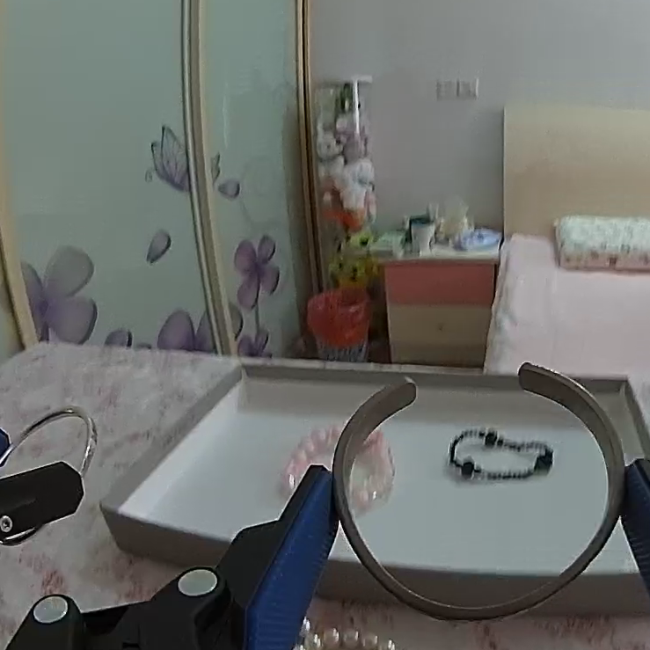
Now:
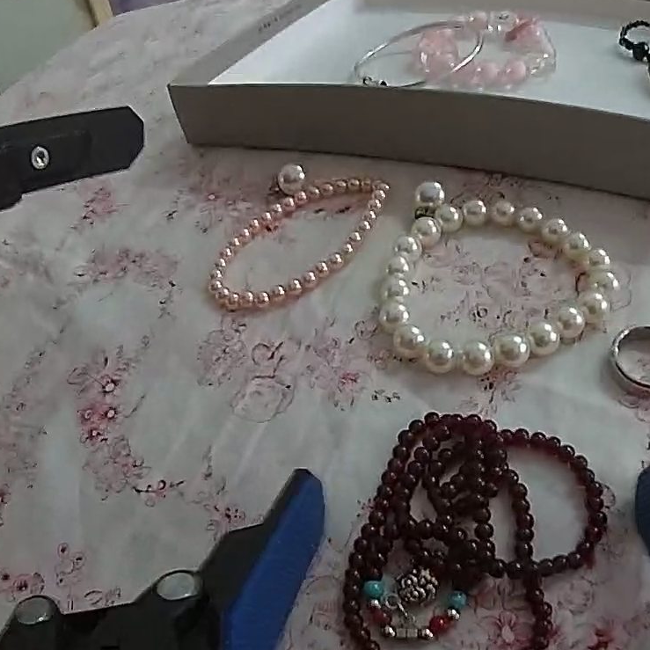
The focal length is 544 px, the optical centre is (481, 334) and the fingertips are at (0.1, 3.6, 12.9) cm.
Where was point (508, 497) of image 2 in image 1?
out of view
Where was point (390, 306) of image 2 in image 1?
out of view
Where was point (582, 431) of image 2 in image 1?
out of view
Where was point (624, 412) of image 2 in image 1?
out of view
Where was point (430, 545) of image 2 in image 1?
out of view
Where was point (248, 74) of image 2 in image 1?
[155, 485]
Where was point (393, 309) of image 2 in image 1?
out of view
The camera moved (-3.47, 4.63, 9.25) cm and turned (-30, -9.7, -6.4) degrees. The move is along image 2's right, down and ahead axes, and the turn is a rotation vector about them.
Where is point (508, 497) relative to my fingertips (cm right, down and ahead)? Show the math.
In image 1: out of view, so can't triangulate
Estimated depth ≈ 12.2 cm
Right of the camera = (x - centre x) * depth / focal length = (508 - 481) * 12.2 / 544 = 0.6 cm
Down from the camera = (y - centre y) * depth / focal length = (497 - 334) * 12.2 / 544 = 3.7 cm
Offset = (right, down, depth) - fingertips = (0.6, 3.7, 12.2) - (0.1, 3.6, 12.9) = (0.5, 0.1, -0.7) cm
Between the fingers? yes
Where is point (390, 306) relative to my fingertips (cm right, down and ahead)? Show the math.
In image 1: out of view, so can't triangulate
Estimated depth ≈ 15.1 cm
Right of the camera = (x - centre x) * depth / focal length = (390 - 481) * 15.1 / 544 = -2.5 cm
Down from the camera = (y - centre y) * depth / focal length = (306 - 334) * 15.1 / 544 = -0.8 cm
Offset = (right, down, depth) - fingertips = (-2.5, -0.8, 15.1) - (0.1, 3.6, 12.9) = (-2.6, -4.4, 2.2) cm
Between the fingers? no
